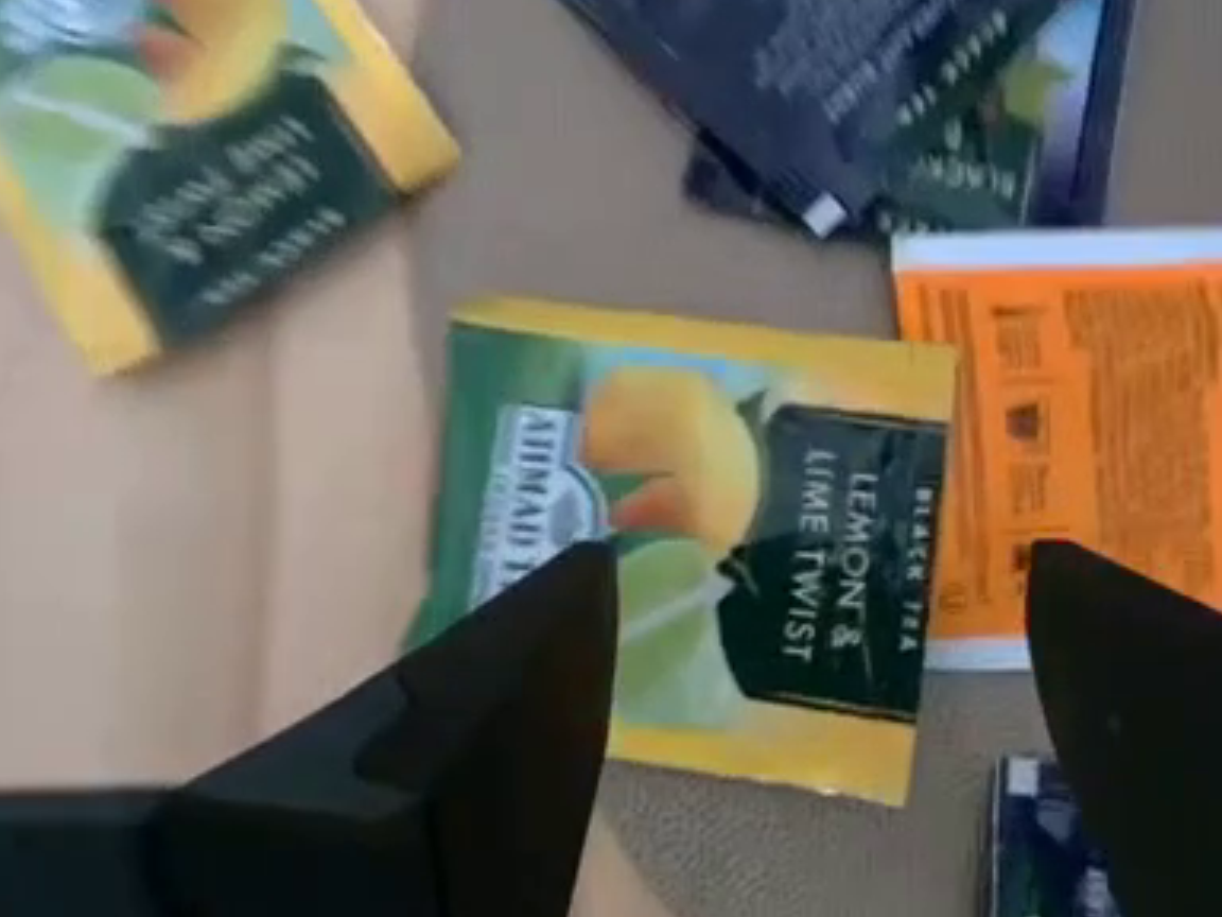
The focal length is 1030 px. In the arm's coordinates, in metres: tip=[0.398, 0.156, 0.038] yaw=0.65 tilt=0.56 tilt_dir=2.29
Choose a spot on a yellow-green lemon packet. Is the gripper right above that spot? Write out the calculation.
Yellow-green lemon packet: at (676, 581)
Where the gripper would land: (817, 604)
Gap right in the picture ≈ -0.020 m
Gap up in the picture ≈ 0.004 m
Picture right, in the arm's axes = (cos(yaw), sin(yaw)) = (cos(0.65), sin(0.65)) = (0.796, 0.605)
Picture up, in the arm's axes = (-sin(yaw), cos(yaw)) = (-0.605, 0.796)
Move = gap right × picture right + gap up × picture up = -0.020 × (0.796, 0.605) + 0.004 × (-0.605, 0.796) = (-0.018, -0.009) m
Target = tip + move = (0.398, 0.156) + (-0.018, -0.009) = (0.380, 0.147) m
Length of the move = √((-0.018)² + (-0.009)²) = 0.02012 m
Lined up (within 0.02 m)? 0.02012 ≥ 0.02, so no
